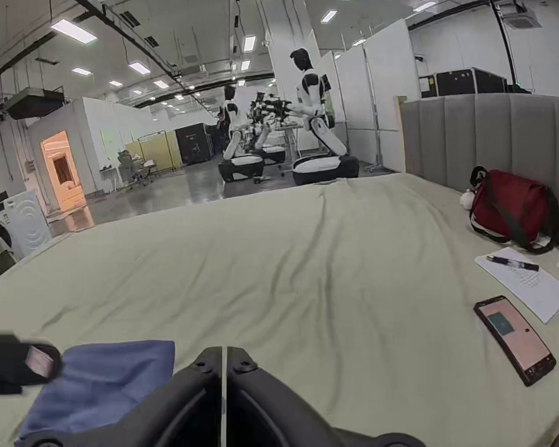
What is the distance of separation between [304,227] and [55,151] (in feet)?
27.63

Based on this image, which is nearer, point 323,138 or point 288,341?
point 288,341

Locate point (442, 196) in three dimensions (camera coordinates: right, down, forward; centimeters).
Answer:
(57.5, -10.1, 77.6)

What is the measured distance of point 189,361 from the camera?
286 mm

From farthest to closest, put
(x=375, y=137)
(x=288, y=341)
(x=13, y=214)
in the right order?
1. (x=375, y=137)
2. (x=13, y=214)
3. (x=288, y=341)

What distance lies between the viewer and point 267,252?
1.869ft

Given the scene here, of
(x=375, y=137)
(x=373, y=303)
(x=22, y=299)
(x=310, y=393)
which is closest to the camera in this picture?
(x=310, y=393)

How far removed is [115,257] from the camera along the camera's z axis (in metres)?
0.65

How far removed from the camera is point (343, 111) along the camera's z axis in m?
3.96

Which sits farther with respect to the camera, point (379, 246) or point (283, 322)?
point (379, 246)

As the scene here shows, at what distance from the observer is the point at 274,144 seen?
514.3cm

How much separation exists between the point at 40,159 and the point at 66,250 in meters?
7.78

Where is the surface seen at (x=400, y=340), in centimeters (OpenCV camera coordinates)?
(16.8, 14.8, 29.2)

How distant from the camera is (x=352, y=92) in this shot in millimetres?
3515

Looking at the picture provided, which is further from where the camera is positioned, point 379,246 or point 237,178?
point 237,178

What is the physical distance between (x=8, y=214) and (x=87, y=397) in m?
2.79

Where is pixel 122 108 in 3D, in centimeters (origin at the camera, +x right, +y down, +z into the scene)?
(-471.4, -381.4, 632.6)

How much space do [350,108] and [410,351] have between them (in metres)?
4.12

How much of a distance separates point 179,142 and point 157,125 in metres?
0.93

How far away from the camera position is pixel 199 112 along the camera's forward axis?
7.10 m

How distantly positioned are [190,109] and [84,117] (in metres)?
3.25

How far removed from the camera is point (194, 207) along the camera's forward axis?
1.07 metres

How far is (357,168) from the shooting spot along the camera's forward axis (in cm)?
258.5
